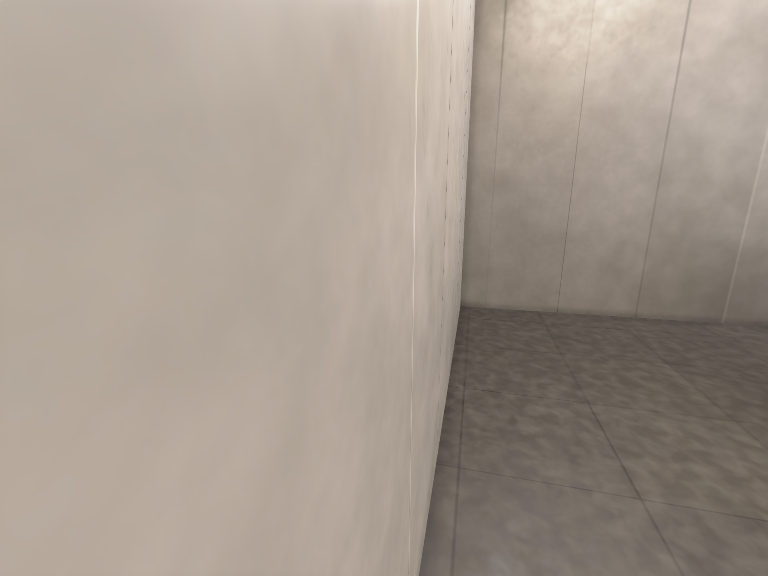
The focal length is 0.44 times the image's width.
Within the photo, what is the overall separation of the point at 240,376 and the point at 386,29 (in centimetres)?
20.8

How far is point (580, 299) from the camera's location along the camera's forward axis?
5.922ft

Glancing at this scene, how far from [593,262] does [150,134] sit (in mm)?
2006

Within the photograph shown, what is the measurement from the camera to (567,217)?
1.73 m

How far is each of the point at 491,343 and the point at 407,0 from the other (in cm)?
134.5

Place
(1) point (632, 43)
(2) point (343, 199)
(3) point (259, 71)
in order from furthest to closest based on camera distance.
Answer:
(1) point (632, 43), (2) point (343, 199), (3) point (259, 71)

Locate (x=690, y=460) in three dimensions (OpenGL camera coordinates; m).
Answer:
(0.690, -0.388, -0.797)

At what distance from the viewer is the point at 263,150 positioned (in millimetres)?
94

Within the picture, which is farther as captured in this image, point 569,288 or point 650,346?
point 569,288

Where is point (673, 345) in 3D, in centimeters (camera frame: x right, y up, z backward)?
(116.6, -23.2, -142.5)

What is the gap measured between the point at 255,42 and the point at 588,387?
1.28m

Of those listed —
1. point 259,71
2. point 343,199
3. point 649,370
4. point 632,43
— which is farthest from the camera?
point 632,43

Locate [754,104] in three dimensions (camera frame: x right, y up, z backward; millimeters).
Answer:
(1533, 759, -1464)

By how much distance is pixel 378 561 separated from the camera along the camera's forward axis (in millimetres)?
261

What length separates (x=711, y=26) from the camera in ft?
4.73

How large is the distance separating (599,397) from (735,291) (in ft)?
3.88

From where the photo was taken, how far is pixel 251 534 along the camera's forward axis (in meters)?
0.10

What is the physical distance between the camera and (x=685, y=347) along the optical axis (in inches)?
55.32

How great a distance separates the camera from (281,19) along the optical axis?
0.323ft

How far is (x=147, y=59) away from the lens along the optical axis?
0.06 metres

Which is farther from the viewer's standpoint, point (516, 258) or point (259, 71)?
point (516, 258)

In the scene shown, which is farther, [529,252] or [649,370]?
[529,252]

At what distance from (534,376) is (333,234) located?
47.35 inches
